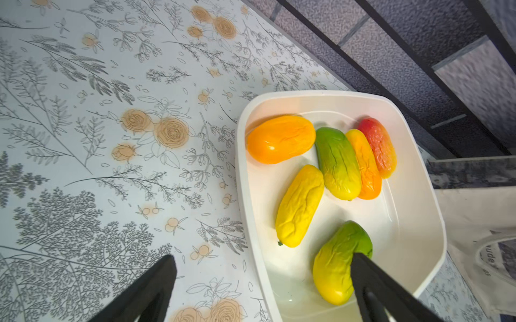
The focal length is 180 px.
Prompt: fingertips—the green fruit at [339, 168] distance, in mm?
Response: 238 mm.

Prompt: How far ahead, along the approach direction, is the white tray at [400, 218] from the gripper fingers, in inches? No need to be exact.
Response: 8 in.

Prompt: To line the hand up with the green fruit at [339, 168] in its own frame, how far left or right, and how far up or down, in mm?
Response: Right by 127 mm / down by 56 mm.

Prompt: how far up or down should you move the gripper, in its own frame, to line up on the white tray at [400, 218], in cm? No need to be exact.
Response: Down by 18 cm.

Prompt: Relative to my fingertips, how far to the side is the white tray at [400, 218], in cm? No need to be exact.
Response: Right by 28 cm.

